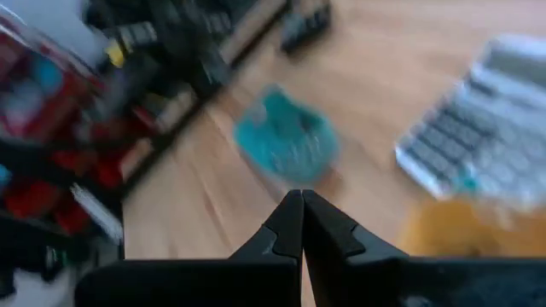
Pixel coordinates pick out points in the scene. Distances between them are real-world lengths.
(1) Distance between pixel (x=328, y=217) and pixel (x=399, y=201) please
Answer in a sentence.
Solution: Taking depth into account, pixel (x=328, y=217) and pixel (x=399, y=201) are 0.229 metres apart.
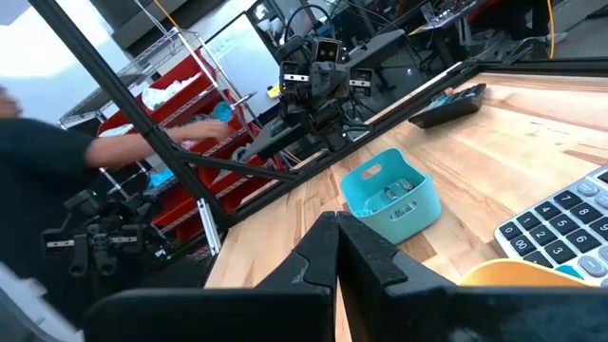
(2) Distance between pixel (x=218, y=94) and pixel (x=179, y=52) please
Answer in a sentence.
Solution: Taking depth into account, pixel (x=218, y=94) and pixel (x=179, y=52) are 0.580 metres apart.
